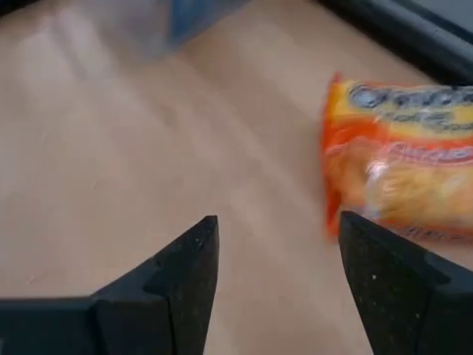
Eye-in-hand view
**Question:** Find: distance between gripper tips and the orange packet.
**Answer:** 5.1 inches

